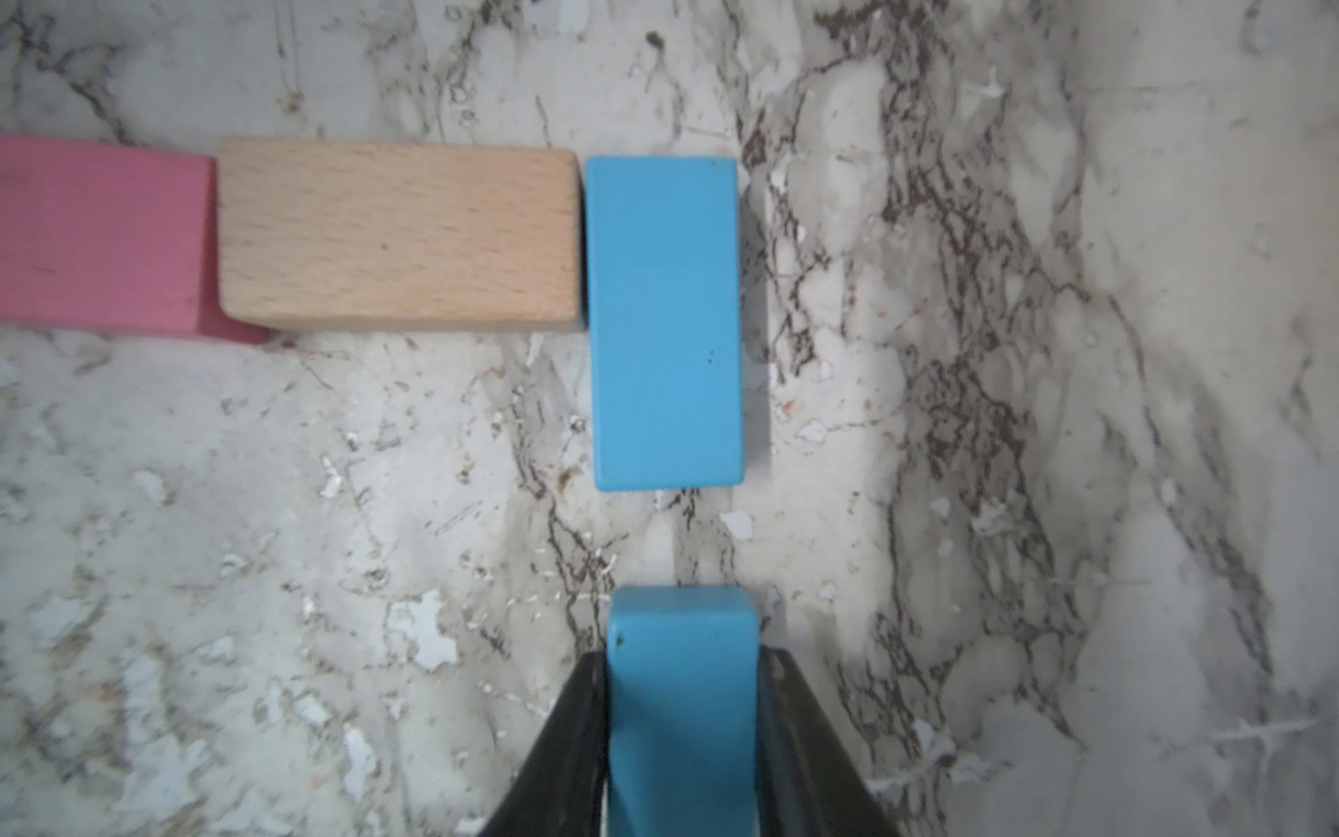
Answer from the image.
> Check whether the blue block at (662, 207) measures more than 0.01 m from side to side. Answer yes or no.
yes
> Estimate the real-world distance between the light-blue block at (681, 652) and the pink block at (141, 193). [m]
0.118
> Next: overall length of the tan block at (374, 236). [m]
0.060
